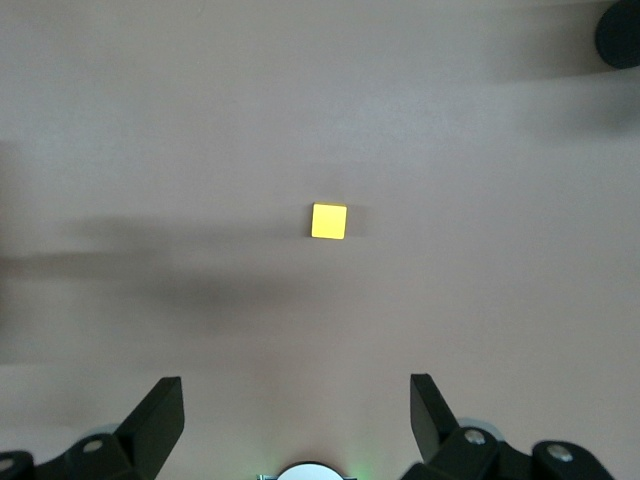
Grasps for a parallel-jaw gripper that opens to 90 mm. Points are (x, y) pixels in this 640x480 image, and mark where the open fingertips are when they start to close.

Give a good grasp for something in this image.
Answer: [[307, 217], [350, 220]]

